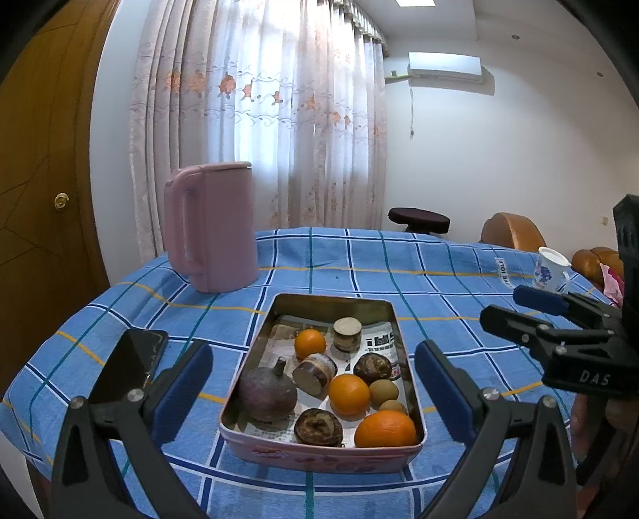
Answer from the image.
I want to know how far the pink tin at column 320, row 455 is from the camera. (Unit: inches) Just the number.

5.1

I want to know how far the point at column 239, row 375 is from the camera. (Unit: inches) Just the number.

7.2

I want to know how far the point at column 247, row 88 is from the camera. (Unit: inches) Just the number.

35.9

I want to know how far the point at column 416, row 405 is from the camera. (Unit: inches) Just the number.

6.3

I want to know how far the point at column 489, row 155 is from the camera. (Unit: inches) Just the number.

71.2

I want to know how far the point at column 465, row 412 is from the camera. (Unit: inches) Just the number.

2.4

